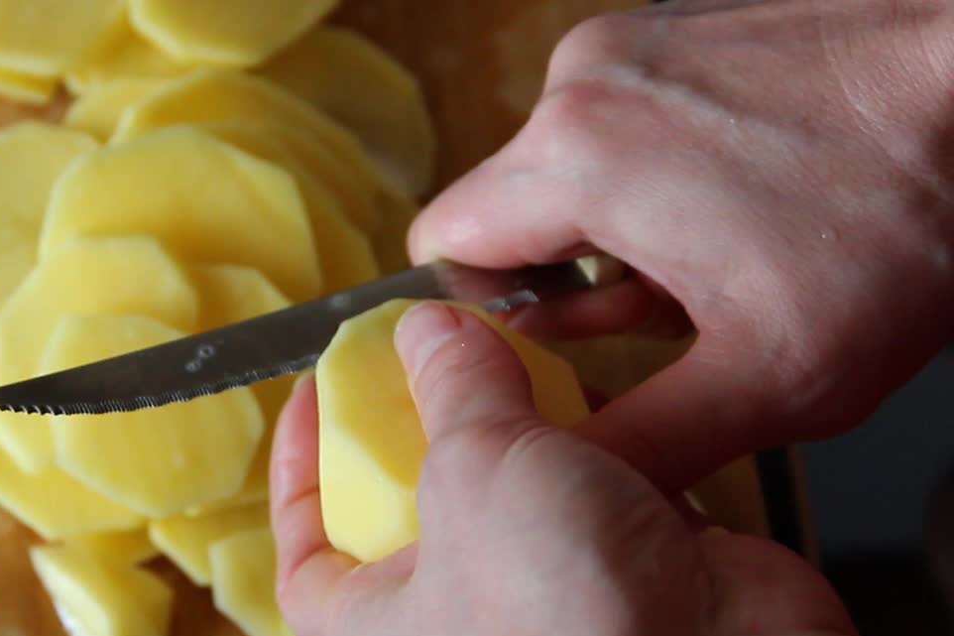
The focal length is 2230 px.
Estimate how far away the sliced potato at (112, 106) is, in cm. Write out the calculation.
Edge pixels: (64, 121), (165, 82)
Actual size: about 2.5 cm
Size in the image = sqrt((165 - 64)^2 + (121 - 82)^2) = 108 px
Distance from the camera = focal length * actual size / size in the image = 2230 * 2.5 / 108 = 51.6 cm
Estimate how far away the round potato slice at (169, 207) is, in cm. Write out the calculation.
Edge pixels: (48, 203), (318, 251)
Actual size: about 5.9 cm
Size in the image = sqrt((318 - 48)^2 + (251 - 203)^2) = 274 px
Distance from the camera = focal length * actual size / size in the image = 2230 * 5.9 / 274 = 48.0 cm
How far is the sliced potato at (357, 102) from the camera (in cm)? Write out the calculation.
Edge pixels: (268, 61), (426, 194)
Actual size: about 4.9 cm
Size in the image = sqrt((426 - 268)^2 + (194 - 61)^2) = 207 px
Distance from the camera = focal length * actual size / size in the image = 2230 * 4.9 / 207 = 52.8 cm
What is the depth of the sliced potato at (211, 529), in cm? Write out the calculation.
Edge pixels: (151, 541), (269, 519)
Actual size: about 2.6 cm
Size in the image = sqrt((269 - 151)^2 + (541 - 519)^2) = 120 px
Distance from the camera = focal length * actual size / size in the image = 2230 * 2.6 / 120 = 48.3 cm
